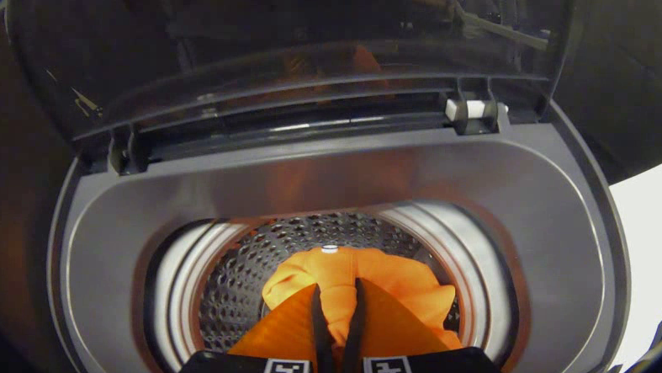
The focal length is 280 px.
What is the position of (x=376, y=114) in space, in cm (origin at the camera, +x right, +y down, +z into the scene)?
(2.5, -4.6, 14.7)

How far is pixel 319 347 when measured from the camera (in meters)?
0.09

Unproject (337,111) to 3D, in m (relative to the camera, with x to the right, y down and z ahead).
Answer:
(0.004, -0.047, 0.147)

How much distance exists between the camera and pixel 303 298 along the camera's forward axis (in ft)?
0.41

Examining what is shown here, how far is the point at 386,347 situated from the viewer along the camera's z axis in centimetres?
8.1

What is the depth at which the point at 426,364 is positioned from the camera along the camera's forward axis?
6.2 centimetres

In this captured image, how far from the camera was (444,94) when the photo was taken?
0.14 meters

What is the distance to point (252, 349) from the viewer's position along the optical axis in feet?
0.26

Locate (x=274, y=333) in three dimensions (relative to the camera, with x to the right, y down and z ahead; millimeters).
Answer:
(-22, 66, 92)

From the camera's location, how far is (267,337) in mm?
89

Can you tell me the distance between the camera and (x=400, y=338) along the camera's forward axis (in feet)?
0.28

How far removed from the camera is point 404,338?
0.285ft
